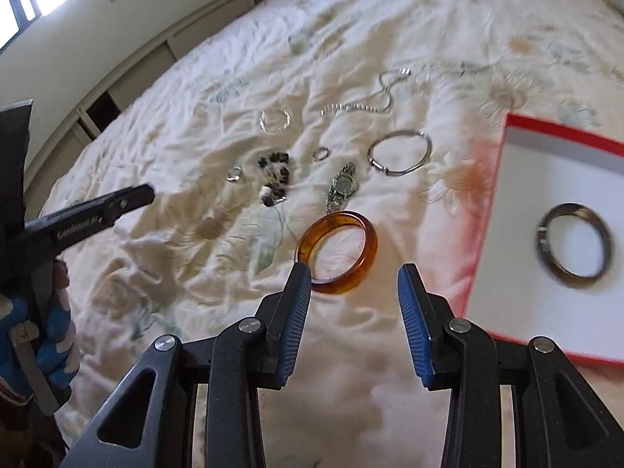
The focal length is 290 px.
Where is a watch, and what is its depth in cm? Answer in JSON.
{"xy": [342, 187], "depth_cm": 29.0}
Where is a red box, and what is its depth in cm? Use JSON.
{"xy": [510, 222], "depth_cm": 21.9}
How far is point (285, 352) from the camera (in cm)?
6.9
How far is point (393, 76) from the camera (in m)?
0.393
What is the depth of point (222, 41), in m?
0.803
